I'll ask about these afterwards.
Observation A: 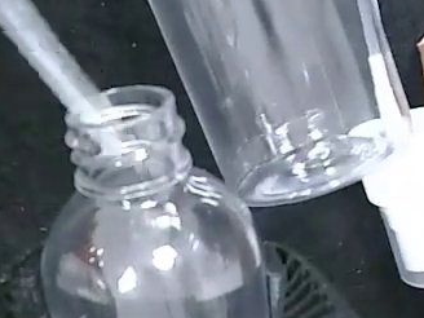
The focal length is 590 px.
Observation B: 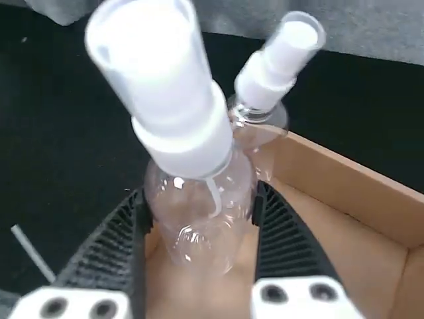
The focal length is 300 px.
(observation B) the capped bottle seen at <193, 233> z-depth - 5 inches
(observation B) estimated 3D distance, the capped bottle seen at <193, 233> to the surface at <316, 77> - 9 inches
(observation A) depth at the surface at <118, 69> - 6 inches
